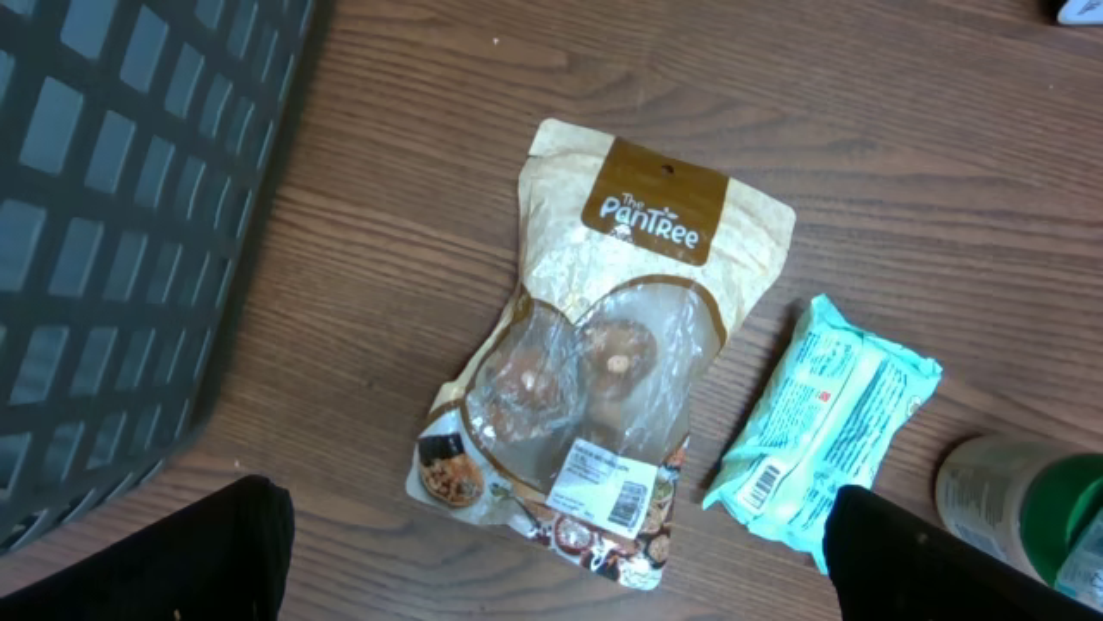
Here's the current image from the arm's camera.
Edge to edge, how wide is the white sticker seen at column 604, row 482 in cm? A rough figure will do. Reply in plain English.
Somewhere near 5 cm.

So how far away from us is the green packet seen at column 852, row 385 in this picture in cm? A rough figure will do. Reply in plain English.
Estimated at 29 cm.

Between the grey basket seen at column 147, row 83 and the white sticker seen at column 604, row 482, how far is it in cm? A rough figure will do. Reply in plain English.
They're about 25 cm apart.

